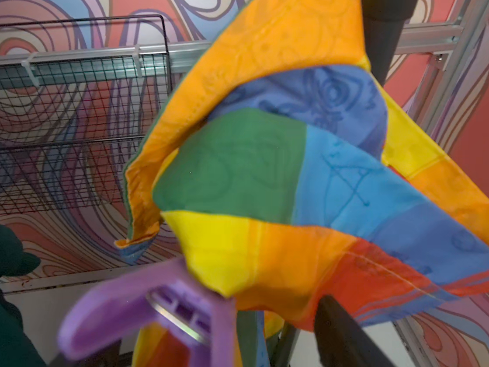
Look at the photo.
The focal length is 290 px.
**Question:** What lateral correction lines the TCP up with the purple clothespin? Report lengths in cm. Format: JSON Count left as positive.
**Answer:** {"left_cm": 2.6}

